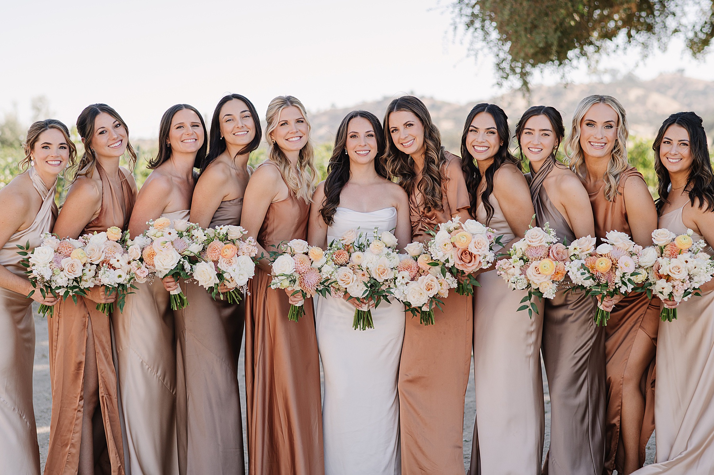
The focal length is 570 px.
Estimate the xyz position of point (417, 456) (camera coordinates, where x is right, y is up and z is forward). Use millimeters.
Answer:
(460, -1676, 4379)

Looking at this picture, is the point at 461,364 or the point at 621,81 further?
the point at 621,81

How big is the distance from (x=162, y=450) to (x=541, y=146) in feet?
12.5

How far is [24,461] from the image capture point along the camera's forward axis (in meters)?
4.23

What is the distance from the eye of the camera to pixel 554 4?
29.6 ft

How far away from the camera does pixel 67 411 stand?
13.7ft

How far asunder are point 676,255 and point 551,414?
1474 mm

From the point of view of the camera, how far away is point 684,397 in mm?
4258

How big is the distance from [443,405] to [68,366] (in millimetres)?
2811

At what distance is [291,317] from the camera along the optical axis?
14.0 ft

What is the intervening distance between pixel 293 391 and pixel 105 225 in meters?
1.99

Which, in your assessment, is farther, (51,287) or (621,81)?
(621,81)

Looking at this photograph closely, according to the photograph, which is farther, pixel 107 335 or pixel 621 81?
pixel 621 81

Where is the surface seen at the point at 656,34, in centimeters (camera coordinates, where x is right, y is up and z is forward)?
(531, 361, 1014)

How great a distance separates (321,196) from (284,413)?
69.0 inches

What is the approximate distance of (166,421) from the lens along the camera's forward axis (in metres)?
4.48

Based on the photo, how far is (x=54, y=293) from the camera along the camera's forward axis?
412cm

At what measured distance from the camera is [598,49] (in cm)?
1037

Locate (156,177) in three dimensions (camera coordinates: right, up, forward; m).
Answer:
(-1.62, 0.49, 4.63)

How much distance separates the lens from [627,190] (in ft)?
14.7

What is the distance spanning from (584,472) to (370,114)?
129 inches
